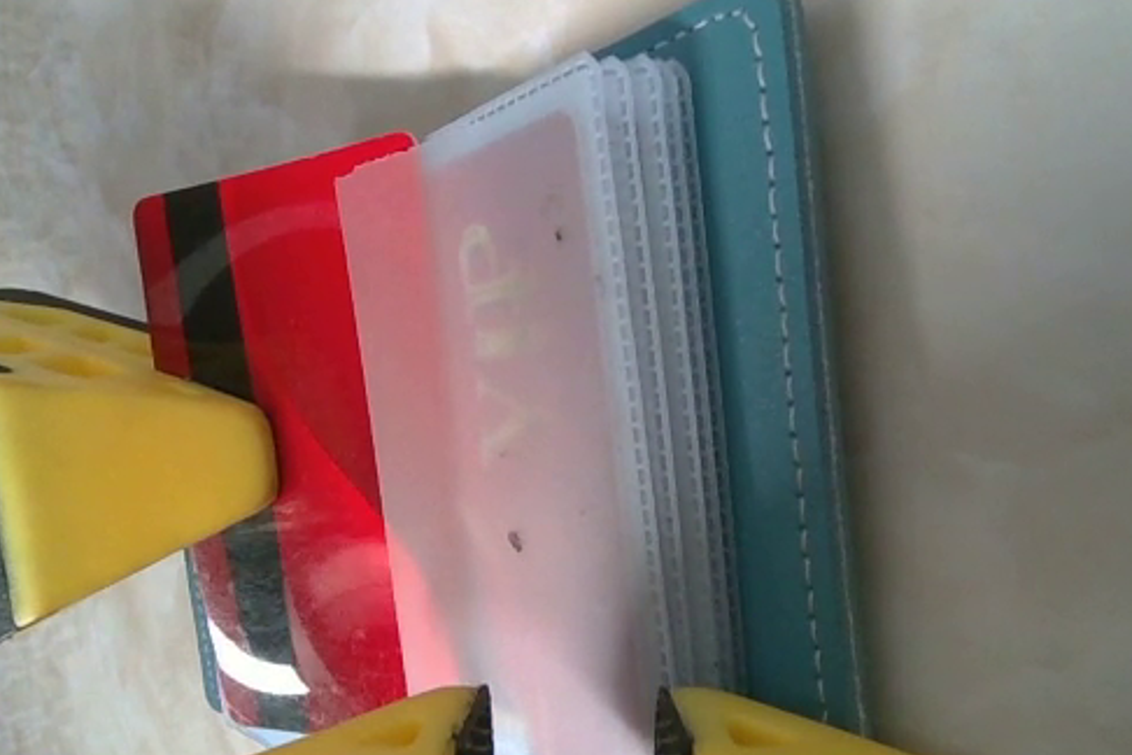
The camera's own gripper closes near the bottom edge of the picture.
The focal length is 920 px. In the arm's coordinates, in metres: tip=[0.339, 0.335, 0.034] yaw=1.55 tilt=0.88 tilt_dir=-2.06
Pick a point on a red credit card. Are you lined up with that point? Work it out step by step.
Red credit card: pixel (241, 252)
Spot straight below the gripper: (618, 713)
Gap right in the picture ≈ -0.069 m
Gap up in the picture ≈ 0.052 m
Picture right, in the arm's axes = (cos(yaw), sin(yaw)) = (cos(1.55), sin(1.55)) = (0.021, 1.000)
Picture up, in the arm's axes = (-sin(yaw), cos(yaw)) = (-1.000, 0.021)
Move = gap right × picture right + gap up × picture up = -0.069 × (0.021, 1.000) + 0.052 × (-1.000, 0.021) = (-0.053, -0.068) m
Target = tip + move = (0.339, 0.335) + (-0.053, -0.068) = (0.286, 0.267) m
Length of the move = √((-0.053)² + (-0.068)²) = 0.086 m
Lined up (within 0.02 m)? 0.086 ≥ 0.02, so no
